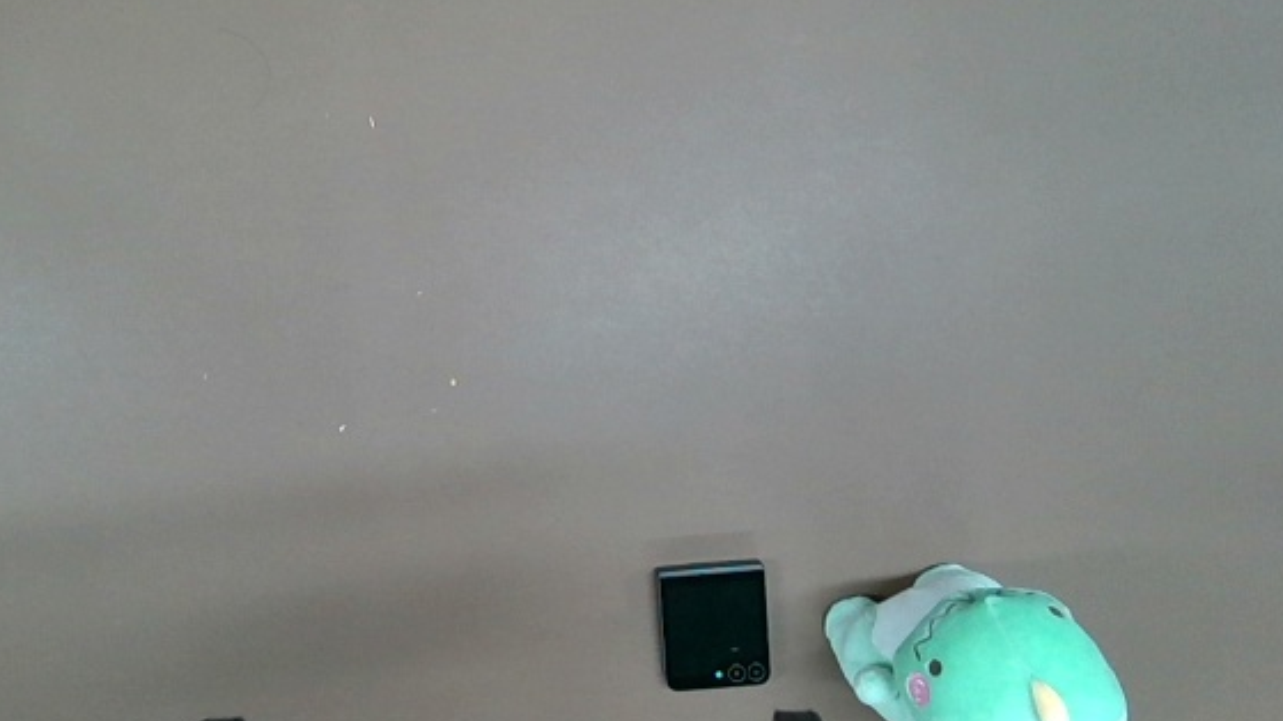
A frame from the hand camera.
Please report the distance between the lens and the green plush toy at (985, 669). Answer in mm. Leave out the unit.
428
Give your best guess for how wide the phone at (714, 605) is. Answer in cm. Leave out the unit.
6.9
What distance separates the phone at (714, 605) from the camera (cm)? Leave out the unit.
59.1
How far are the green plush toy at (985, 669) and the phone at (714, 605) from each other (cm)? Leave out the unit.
19.4
